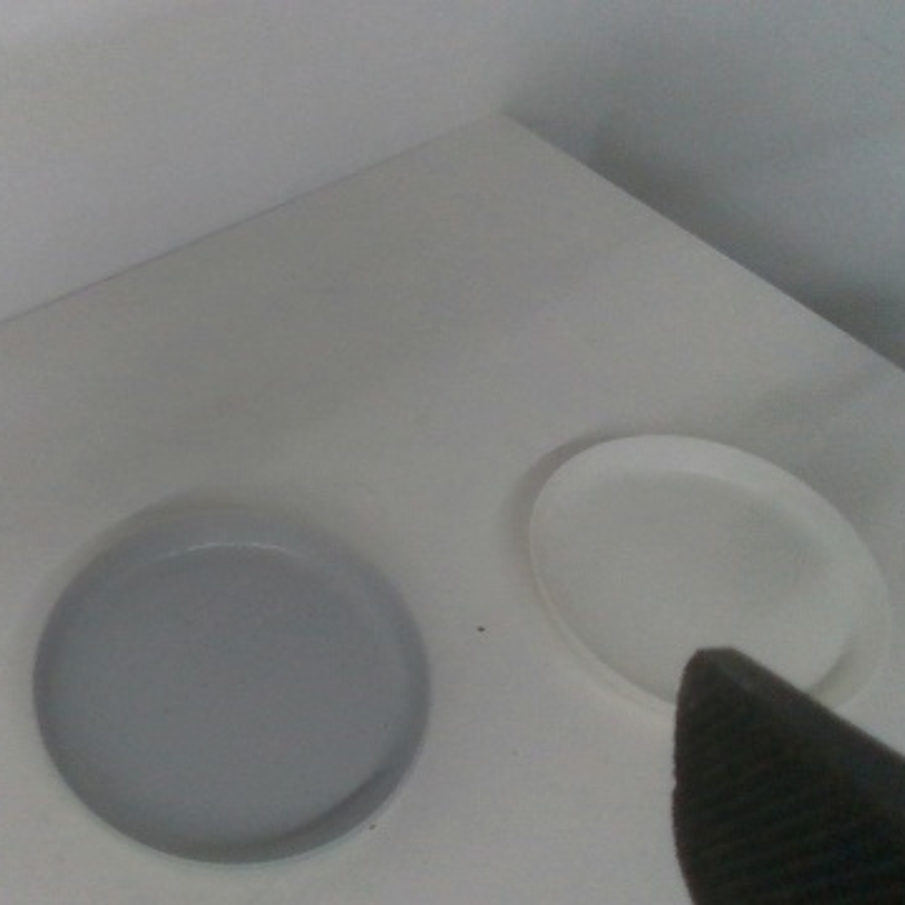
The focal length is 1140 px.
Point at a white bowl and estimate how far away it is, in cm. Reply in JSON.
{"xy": [702, 564], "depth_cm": 61.7}
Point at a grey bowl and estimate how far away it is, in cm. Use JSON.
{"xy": [230, 697], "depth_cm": 54.9}
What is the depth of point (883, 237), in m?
0.885
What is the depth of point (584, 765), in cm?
53.6
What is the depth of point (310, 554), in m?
0.600
